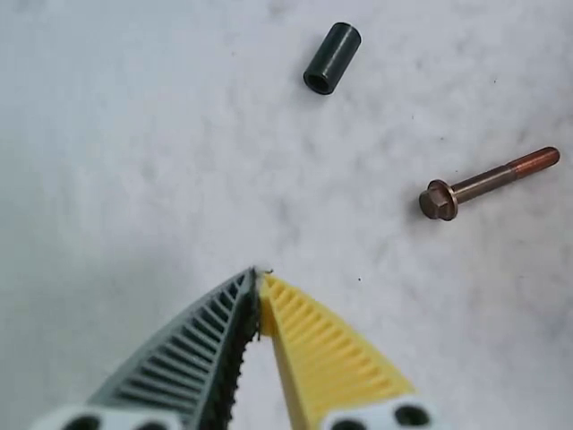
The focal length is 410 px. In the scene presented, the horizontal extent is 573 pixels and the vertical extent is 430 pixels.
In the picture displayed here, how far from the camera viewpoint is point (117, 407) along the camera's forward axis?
7.4 centimetres

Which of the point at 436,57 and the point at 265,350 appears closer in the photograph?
the point at 265,350

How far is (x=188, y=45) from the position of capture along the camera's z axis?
0.204 metres

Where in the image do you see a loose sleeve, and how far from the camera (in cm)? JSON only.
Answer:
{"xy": [331, 58], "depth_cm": 19.0}

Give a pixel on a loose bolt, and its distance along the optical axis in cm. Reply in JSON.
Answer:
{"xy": [487, 184], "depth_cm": 17.8}

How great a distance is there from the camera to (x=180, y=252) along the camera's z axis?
0.183 m

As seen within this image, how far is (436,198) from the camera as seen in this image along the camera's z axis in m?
0.173

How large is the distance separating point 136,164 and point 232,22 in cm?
8.7

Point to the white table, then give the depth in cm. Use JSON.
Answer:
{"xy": [134, 134], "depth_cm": 19.4}

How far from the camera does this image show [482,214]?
18.8 centimetres

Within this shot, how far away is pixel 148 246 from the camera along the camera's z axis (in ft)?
0.603

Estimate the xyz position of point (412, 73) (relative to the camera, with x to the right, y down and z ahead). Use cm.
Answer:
(6.7, -6.8, 20.3)

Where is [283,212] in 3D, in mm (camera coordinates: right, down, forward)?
(2, 1, 188)

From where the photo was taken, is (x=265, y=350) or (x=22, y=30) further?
(x=22, y=30)

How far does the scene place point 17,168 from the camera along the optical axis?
7.49 inches

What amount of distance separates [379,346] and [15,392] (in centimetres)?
15.5

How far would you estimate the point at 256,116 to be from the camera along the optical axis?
0.197 metres

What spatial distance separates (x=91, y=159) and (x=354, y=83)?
0.131 m

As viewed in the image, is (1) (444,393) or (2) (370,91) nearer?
(1) (444,393)

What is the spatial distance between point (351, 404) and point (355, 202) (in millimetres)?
122
